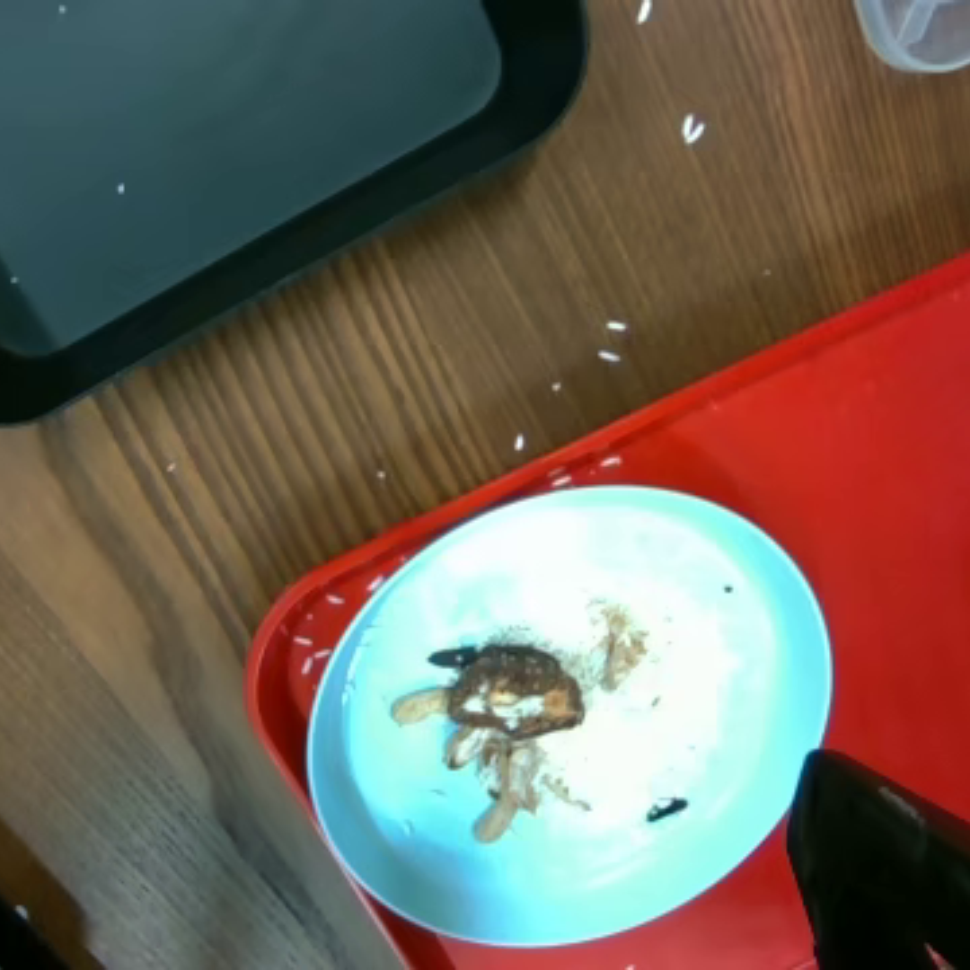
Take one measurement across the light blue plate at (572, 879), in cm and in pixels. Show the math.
Physical size: about 18.1 cm
Edge pixels: (313, 716), (825, 716)
Size in the image = 825 - 313 = 512 px
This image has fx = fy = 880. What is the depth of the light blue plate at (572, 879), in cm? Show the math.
Depth = focal length * physical size / size in the image = 880 * 18.1 / 512 = 31.1 cm
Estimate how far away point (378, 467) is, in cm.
28.2
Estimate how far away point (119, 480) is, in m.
0.274
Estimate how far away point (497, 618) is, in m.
0.294
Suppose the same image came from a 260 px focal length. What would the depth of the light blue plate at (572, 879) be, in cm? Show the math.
Depth = focal length * physical size / size in the image = 260 * 18.1 / 512 = 9.2 cm
